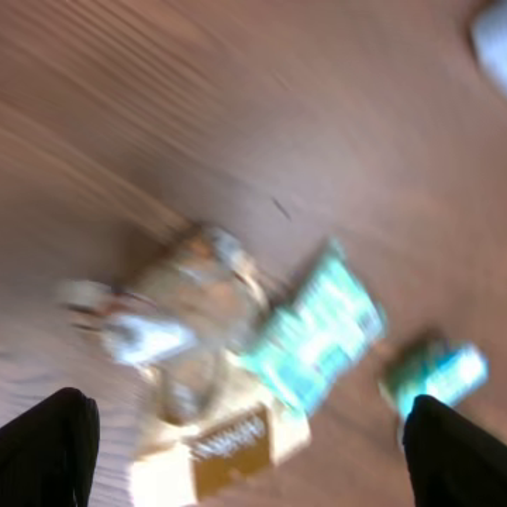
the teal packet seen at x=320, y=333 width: 7.4 centimeters
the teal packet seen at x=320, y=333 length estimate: 11.6 centimeters
